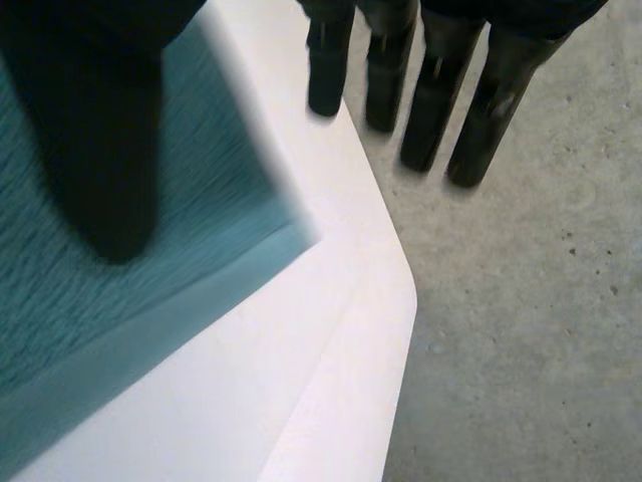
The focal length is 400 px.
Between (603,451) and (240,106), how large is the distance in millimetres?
717

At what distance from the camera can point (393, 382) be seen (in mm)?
400

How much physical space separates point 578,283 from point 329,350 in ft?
1.332

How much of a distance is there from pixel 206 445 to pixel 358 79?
0.466 m

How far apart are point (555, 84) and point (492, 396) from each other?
462mm

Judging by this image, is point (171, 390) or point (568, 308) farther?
point (568, 308)

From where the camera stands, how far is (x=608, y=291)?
0.513m

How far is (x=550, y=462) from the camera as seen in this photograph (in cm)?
63.4

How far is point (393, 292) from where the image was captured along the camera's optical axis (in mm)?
485

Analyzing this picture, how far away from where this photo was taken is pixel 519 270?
21.27 inches

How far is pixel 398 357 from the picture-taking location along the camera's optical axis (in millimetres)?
432

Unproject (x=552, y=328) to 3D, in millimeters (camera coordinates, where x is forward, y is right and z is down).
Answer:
(554, 332, 129)

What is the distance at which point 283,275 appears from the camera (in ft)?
0.908

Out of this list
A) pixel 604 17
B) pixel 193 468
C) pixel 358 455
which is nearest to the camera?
pixel 193 468

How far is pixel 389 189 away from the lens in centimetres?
55.7

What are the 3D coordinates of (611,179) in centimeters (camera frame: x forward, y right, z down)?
(46.6, 35.0, -7.0)

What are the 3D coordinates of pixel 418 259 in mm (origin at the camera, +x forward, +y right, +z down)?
(581, 149, 32)

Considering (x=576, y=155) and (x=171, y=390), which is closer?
(x=171, y=390)

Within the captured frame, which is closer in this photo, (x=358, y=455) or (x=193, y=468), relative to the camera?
(x=193, y=468)

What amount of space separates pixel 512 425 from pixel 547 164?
1.382 ft

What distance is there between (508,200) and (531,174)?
0.042 meters

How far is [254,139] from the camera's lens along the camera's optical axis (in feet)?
0.992

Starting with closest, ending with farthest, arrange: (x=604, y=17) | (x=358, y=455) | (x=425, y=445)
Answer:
1. (x=358, y=455)
2. (x=604, y=17)
3. (x=425, y=445)
